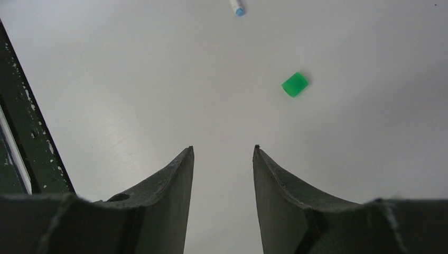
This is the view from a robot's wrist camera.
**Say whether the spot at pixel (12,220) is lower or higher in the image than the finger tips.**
lower

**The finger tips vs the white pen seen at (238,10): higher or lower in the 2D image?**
lower

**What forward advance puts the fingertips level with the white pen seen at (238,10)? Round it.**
29 cm

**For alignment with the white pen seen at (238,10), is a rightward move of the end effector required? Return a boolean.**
true

